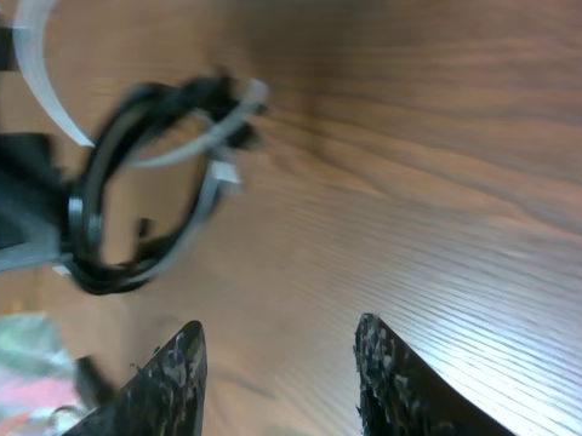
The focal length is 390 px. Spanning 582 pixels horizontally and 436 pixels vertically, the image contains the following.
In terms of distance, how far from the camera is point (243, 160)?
0.344 metres

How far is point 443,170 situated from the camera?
0.219 m

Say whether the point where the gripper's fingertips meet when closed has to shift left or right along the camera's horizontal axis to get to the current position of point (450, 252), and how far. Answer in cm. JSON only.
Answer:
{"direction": "right", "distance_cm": 9.1}

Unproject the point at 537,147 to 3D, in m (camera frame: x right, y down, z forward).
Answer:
(0.115, -0.033, 0.188)

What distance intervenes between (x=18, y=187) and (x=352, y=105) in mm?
195

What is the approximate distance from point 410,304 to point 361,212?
0.209ft

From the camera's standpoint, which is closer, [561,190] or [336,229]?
[561,190]

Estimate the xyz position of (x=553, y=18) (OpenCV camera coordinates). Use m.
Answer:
(0.118, -0.090, 0.182)

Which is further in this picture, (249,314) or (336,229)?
(249,314)

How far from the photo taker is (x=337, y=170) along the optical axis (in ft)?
0.888

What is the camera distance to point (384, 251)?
246 millimetres

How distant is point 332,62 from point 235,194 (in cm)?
14.2

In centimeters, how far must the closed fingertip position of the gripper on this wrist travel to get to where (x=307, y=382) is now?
21.9

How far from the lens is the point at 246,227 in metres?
0.342

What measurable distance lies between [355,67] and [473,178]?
0.107 m

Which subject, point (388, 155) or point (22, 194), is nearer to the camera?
point (22, 194)

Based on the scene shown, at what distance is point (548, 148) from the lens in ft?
0.606

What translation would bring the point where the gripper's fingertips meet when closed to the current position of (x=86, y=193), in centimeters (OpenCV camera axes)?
(-7.9, -4.5, 6.2)

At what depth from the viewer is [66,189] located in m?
0.169

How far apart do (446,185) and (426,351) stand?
9.5 centimetres

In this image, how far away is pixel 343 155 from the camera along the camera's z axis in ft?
0.873

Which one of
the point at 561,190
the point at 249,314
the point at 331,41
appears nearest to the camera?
the point at 561,190

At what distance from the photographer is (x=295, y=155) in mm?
299

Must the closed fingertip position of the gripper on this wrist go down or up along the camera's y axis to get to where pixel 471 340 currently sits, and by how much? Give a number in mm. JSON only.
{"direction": "down", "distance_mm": 30}

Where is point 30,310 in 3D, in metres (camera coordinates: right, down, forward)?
(-0.629, 0.224, 0.915)

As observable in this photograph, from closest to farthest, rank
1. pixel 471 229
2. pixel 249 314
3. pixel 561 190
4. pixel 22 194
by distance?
1. pixel 22 194
2. pixel 561 190
3. pixel 471 229
4. pixel 249 314

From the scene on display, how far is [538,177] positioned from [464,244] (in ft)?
0.155
